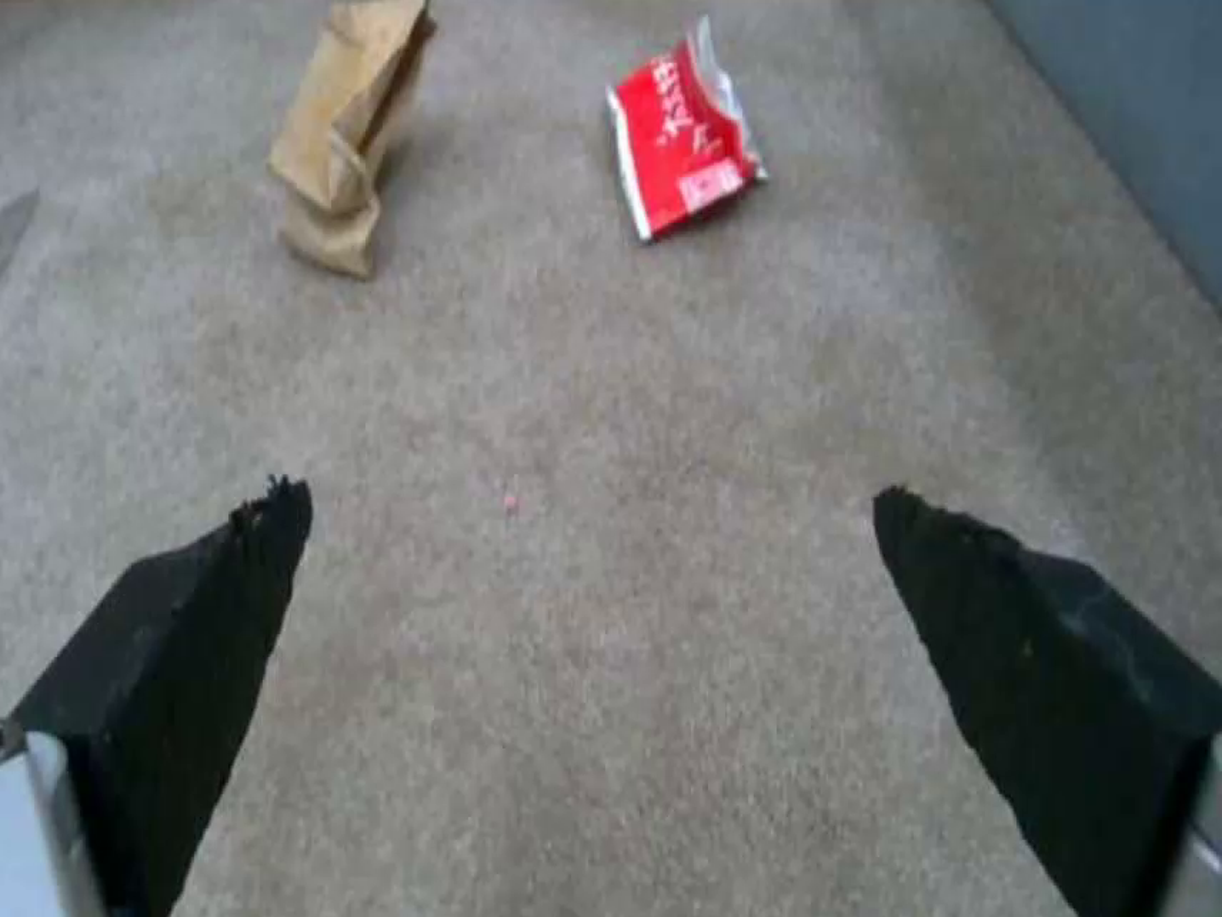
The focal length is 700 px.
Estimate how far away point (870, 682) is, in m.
0.289
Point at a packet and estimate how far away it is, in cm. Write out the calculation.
Location: (684, 132)
Edges: (615, 153), (740, 104)
Apparent span = sqrt((740 - 615)^2 + (153 - 104)^2) = 134 px
Real span ≈ 9.4 cm
Depth = focal length * real span / apparent span = 700 * 9.4 / 134 = 49.1 cm
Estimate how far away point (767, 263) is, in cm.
44.7
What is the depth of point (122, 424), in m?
0.405
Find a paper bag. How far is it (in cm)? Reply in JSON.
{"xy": [349, 132], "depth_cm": 44.7}
